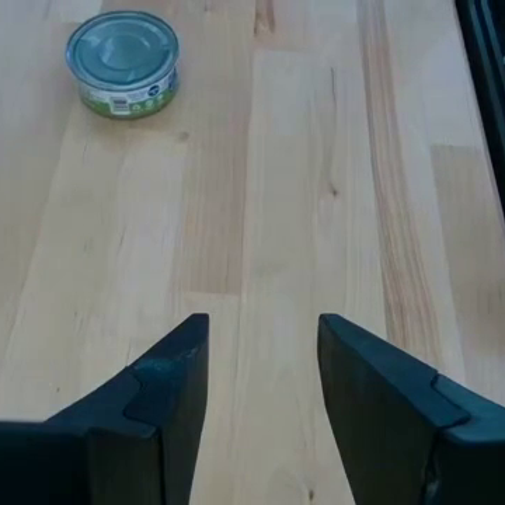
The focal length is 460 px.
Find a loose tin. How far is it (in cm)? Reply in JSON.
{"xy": [124, 62], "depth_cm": 33.4}
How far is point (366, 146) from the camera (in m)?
0.347
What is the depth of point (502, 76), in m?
0.374
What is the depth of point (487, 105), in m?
0.368
